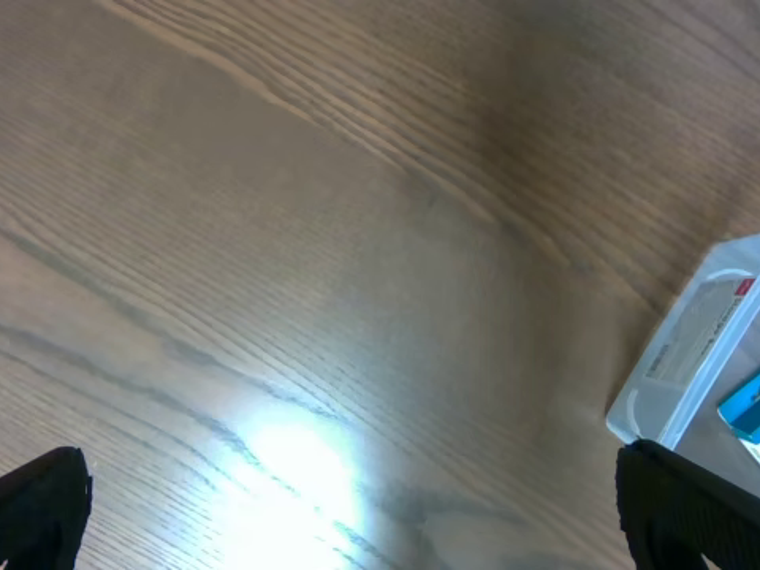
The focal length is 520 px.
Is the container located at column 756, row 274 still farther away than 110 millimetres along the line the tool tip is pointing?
yes

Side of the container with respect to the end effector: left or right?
right

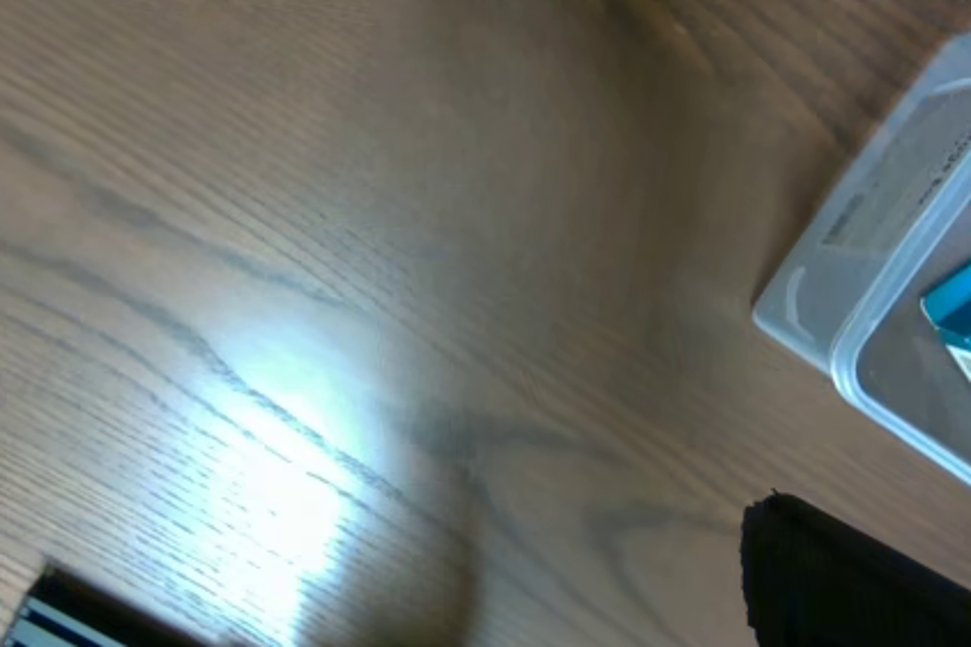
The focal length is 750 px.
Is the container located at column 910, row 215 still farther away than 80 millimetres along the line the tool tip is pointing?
yes

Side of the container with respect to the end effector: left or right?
right

